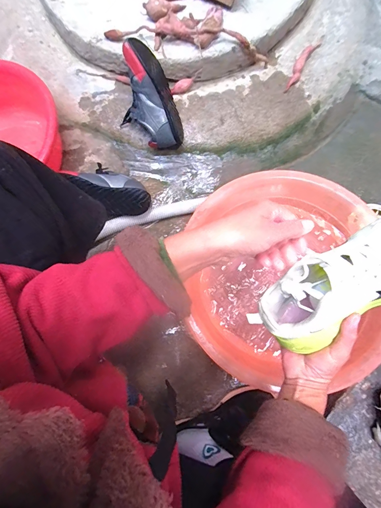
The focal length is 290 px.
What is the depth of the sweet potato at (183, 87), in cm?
71.8
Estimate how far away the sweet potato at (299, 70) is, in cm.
76.3
